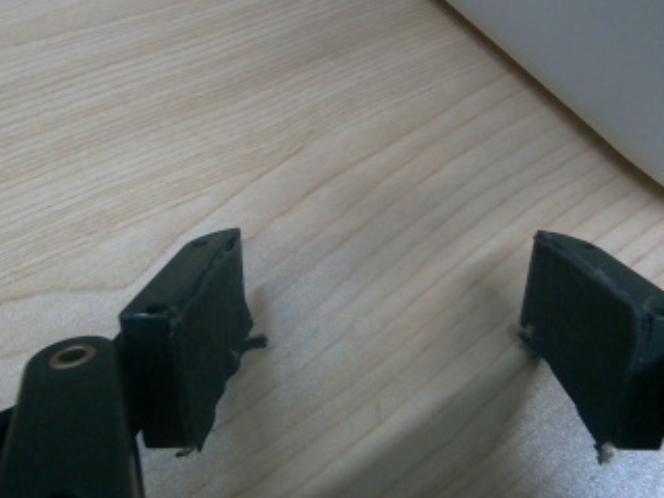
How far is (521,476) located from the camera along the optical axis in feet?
0.291

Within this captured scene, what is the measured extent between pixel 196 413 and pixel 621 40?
12.4 cm

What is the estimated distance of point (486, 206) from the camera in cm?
11.9

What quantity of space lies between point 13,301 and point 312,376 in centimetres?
7.4

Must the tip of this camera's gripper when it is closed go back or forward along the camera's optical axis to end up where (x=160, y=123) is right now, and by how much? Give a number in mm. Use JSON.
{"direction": "forward", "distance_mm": 21}

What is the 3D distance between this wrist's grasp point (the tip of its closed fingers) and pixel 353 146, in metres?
0.041

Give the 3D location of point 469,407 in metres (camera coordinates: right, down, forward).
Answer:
(0.029, 0.034, 0.095)

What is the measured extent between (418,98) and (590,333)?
0.294ft

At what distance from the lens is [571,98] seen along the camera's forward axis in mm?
126

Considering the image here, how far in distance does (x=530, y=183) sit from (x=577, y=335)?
5.8 cm

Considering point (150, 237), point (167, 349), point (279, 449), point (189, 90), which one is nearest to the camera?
point (167, 349)

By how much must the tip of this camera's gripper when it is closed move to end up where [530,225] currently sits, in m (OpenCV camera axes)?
(0.039, -0.014, 0.002)

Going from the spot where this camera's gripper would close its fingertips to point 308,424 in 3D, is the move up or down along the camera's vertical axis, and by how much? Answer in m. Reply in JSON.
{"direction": "down", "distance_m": 0.029}

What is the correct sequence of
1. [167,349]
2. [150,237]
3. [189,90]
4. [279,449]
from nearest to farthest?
[167,349]
[279,449]
[150,237]
[189,90]

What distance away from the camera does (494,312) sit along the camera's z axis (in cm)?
10.5

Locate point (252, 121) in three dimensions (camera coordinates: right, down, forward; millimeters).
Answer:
(-24, -38, 134)

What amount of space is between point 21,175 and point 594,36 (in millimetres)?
157

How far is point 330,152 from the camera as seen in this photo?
128mm

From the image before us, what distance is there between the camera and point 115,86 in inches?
5.59

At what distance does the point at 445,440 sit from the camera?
0.092 m

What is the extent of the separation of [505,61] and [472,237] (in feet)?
0.226

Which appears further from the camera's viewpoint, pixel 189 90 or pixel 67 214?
pixel 189 90

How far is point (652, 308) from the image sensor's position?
64 millimetres

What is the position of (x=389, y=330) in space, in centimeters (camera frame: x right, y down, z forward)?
(1.3, 1.9, 10.3)

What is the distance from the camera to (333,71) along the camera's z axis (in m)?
0.143

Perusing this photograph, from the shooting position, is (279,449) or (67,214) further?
(67,214)
